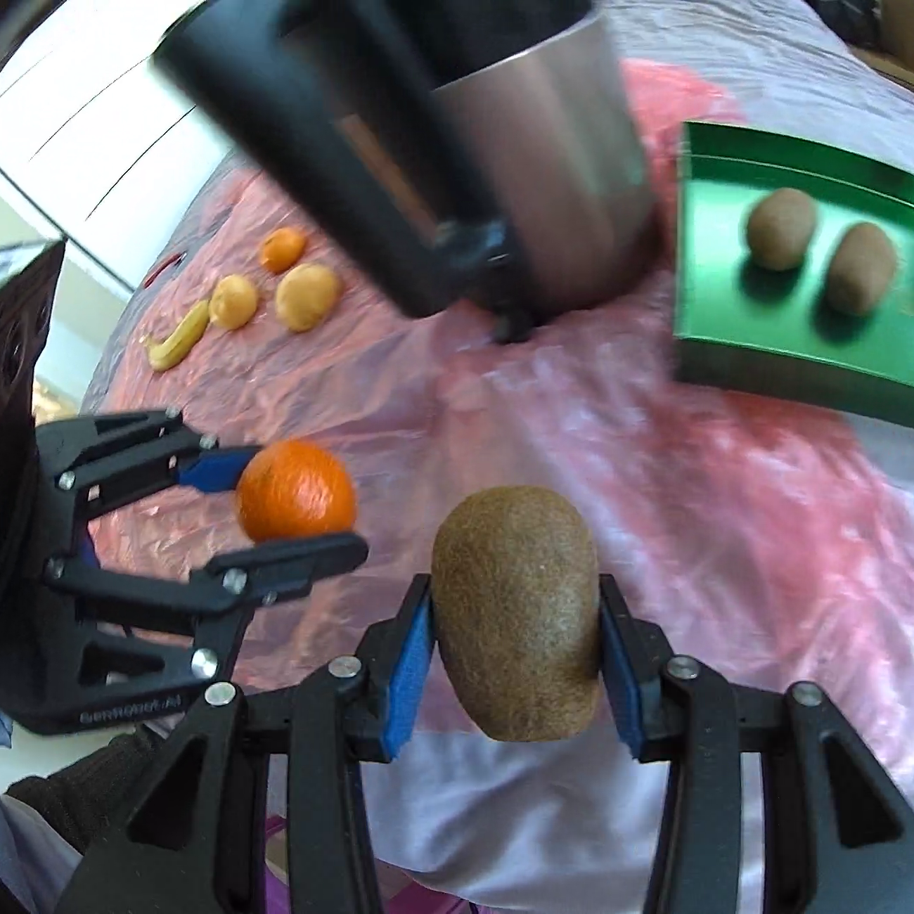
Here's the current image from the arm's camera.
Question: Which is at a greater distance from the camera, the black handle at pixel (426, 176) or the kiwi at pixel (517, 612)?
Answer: The black handle.

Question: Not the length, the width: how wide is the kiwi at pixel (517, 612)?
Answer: 1.6 inches.

